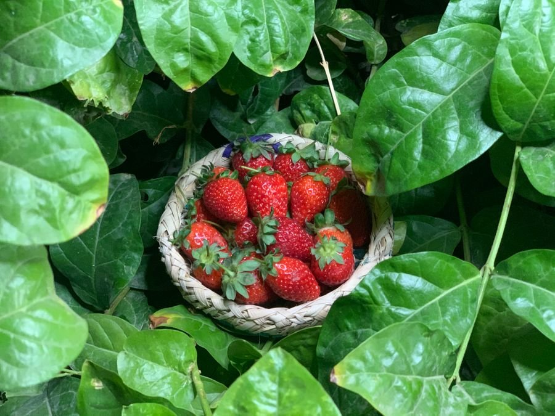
**Now find how far the red strawberry at (353, 214) is from the strawberry at (290, 278). Give it in cm.**
7.9

**Judging from the image, how far is the woven basket at (261, 313) from the plant stalk at (489, 262)? Give it in cm.**
16.0

**Estimate how far from the lens the pile of strawberries is. Give it in cm.**
60.7

**whether the green leaf at (425, 111) is farther from the viewer than the red strawberry at (353, 214)
Yes or no?**
No

**the depth at the strawberry at (290, 278)? Give it in cm.**
58.1

